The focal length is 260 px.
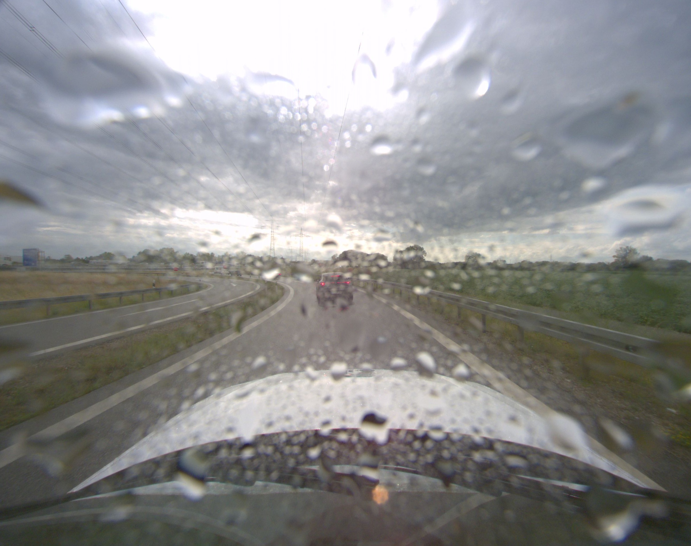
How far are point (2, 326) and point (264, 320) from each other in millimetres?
8828

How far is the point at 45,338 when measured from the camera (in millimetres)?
6432

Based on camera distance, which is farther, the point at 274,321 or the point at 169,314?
the point at 169,314

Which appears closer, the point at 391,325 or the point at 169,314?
the point at 391,325

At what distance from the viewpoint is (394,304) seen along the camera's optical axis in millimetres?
11079

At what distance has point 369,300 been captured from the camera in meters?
13.1

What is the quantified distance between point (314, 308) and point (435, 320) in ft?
19.0

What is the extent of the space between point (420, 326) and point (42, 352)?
26.8ft

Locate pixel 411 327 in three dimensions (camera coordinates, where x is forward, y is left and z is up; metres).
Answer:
(6.63, -1.57, -1.43)

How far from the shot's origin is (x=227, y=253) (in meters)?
55.4

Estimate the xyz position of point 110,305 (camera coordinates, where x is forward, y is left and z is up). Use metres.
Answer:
(15.34, 14.25, -1.98)

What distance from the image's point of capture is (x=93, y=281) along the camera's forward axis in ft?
116

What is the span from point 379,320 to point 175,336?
17.6ft

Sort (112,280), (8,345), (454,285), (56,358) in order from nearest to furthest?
(56,358) < (8,345) < (454,285) < (112,280)

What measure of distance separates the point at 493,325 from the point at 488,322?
1.49 feet

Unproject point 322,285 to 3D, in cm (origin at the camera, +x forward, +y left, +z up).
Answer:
(1191, 127, -64)

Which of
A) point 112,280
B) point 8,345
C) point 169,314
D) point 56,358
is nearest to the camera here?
point 56,358

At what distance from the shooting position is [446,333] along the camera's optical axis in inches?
229

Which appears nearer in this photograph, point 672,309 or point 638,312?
point 638,312

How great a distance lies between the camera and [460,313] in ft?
26.4

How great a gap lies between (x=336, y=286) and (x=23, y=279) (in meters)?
50.6

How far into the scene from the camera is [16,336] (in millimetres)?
6874

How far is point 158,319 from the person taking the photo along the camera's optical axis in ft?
29.4
